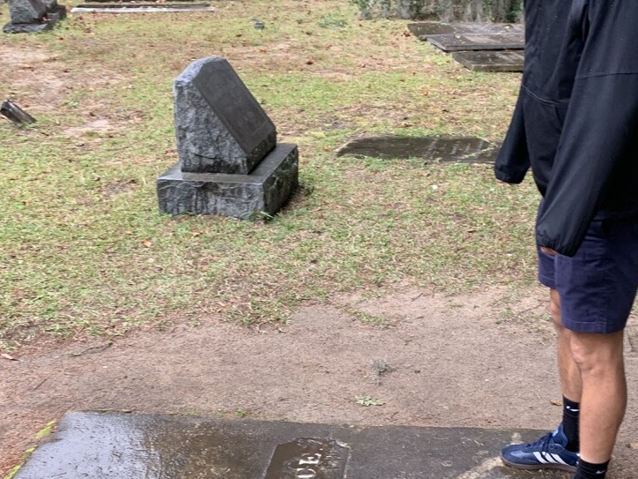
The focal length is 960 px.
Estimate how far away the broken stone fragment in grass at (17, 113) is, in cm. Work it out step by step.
Opposite edges: (2, 103), (34, 124)
Actual size ≈ 30.9 cm
Apparent size = sqrt((34 - 2)^2 + (124 - 103)^2) = 38 px
Depth = focal length * actual size / apparent size = 960 * 30.9 / 38 = 780.6 cm
